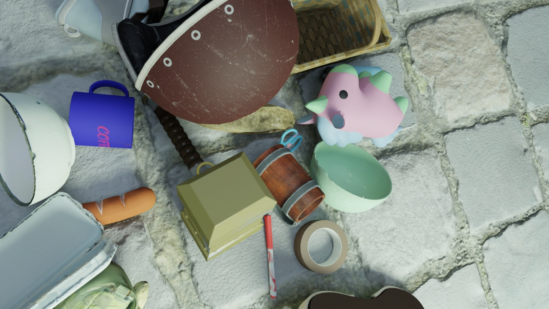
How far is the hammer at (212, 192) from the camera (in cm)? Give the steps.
Opposite edges: (139, 91), (232, 247)
Actual size across the view ≈ 27.8 cm
Size in the image = √((232 - 139)² + (247 - 91)²) = 182 px
Focal length ≈ 390 px
Distance = focal length · actual size / size in the image = 390 · 27.8 / 182 = 59.6 cm
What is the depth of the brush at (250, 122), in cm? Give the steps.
Opposite edges: (199, 124), (292, 112)
Actual size across the view ≈ 16.3 cm
Size in the image = √((292 - 199)² + (124 - 112)²) = 94 px
Distance = focal length · actual size / size in the image = 390 · 16.3 / 94 = 67.6 cm
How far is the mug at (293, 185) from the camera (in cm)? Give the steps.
Opposite edges: (262, 153), (310, 213)
Actual size across the view ≈ 13.0 cm
Size in the image = √((310 - 262)² + (213 - 153)²) = 77 px
Distance = focal length · actual size / size in the image = 390 · 13.0 / 77 = 65.8 cm
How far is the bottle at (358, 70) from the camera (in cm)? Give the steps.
Opposite edges: (320, 75), (380, 67)
Actual size across the view ≈ 12.0 cm
Size in the image = √((380 - 320)² + (75 - 67)²) = 61 px
Distance = focal length · actual size / size in the image = 390 · 12.0 / 61 = 76.7 cm
